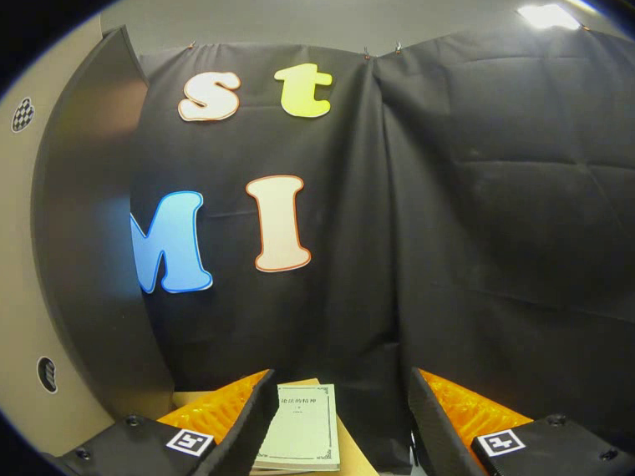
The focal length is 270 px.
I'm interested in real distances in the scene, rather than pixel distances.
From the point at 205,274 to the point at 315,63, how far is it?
961 mm

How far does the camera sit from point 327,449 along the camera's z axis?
356mm

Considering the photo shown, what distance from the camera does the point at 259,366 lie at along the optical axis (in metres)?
0.79

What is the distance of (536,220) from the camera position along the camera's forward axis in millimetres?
474

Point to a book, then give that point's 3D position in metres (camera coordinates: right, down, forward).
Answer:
(304,427), at (-0.040, 0.442, 0.426)

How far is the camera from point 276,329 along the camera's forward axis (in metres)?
0.81

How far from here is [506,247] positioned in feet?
1.78

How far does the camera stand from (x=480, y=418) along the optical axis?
6.9cm

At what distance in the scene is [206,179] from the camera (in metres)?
0.73

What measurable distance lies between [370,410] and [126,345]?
962 mm

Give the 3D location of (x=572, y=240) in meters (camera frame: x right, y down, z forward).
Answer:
(0.568, -0.016, 0.397)

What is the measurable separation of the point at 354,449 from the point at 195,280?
26.30 inches

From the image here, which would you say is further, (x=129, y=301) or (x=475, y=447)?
(x=129, y=301)

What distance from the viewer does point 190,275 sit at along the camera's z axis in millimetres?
698

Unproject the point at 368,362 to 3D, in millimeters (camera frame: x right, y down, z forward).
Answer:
(180, 517, 873)

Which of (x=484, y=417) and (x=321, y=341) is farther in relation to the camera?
(x=321, y=341)

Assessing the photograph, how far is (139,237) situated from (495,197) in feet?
3.12

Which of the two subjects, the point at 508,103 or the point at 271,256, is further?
the point at 271,256
